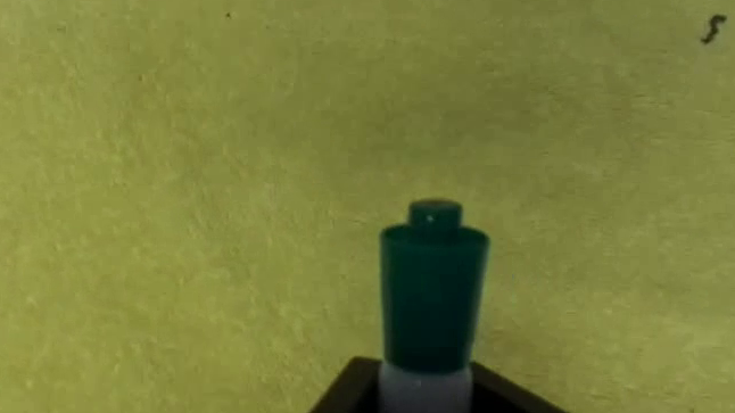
the spot at pixel column 371, row 122 distance from viewpoint (millimeters): 280
depth reading for the spot at pixel column 495, row 343 (millimeters): 284
measured depth of the spot at pixel column 715, row 18 (millimeters): 285
the spot at pixel column 95, row 333 camera depth (millimeters): 277
the spot at pixel column 521, row 139 depth (millimeters): 283
